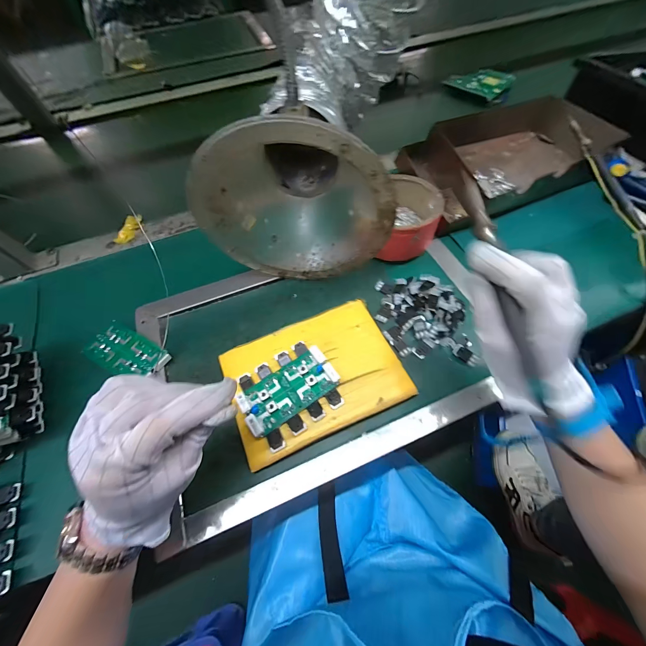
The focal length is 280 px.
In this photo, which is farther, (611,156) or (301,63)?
(611,156)

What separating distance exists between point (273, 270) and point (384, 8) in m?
0.290

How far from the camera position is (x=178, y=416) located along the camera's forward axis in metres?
0.180

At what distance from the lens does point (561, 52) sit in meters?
1.034

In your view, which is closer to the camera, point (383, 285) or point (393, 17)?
point (393, 17)

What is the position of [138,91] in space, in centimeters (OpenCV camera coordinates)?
(-44.7, -56.1, 67.0)

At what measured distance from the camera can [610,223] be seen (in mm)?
406

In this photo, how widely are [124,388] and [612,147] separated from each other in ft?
2.434

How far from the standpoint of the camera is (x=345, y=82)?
32.1 cm

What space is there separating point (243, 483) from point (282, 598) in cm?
18.2

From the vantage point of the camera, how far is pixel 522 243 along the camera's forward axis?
1.581 ft

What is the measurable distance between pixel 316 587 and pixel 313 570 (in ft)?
0.059

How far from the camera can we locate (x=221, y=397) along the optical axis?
19.8 centimetres

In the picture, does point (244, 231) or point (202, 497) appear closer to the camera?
point (202, 497)

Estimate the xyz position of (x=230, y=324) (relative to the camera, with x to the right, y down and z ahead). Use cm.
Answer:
(-12.7, 0.2, 37.8)

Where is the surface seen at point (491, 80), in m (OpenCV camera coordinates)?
(0.375, -0.539, 0.616)

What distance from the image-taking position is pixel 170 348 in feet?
1.167

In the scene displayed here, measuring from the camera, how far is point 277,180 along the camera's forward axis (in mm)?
381

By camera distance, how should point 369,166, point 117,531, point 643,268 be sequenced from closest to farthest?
point 117,531
point 369,166
point 643,268

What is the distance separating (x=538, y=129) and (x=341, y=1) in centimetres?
47.3

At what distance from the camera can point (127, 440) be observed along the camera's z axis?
0.168m

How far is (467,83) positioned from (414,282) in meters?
0.576

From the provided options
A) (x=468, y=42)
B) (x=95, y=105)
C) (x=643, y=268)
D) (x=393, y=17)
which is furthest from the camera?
(x=468, y=42)
